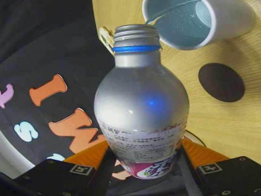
Prompt: depth from camera for the point at <27, 90>
Tell me briefly.
Response: About 62.3 centimetres.

Prompt: depth from camera for the silver bottle @ <141, 103>
Tell me briefly.
Response: About 7.4 centimetres.

Prompt: depth from camera for the point at <55, 61>
Tell me briefly.
Response: About 64.1 centimetres.

Prompt: depth from camera for the white cup @ <200, 16>
Tell me briefly.
Response: About 11.7 centimetres.

Prompt: depth from camera for the dark round coaster @ <222, 82>
Tell me briefly.
Response: About 17.6 centimetres.

Prompt: depth from camera for the point at <78, 118>
Tell me briefly.
Response: About 69.3 centimetres.

Prompt: I'm trying to tell which is farther from the camera, the point at <138, 127> or the point at <78, 105>. Answer in a sentence.
Response: The point at <78, 105> is further.

Prompt: The point at <63, 56>: less than 120 centimetres from camera?
Response: yes

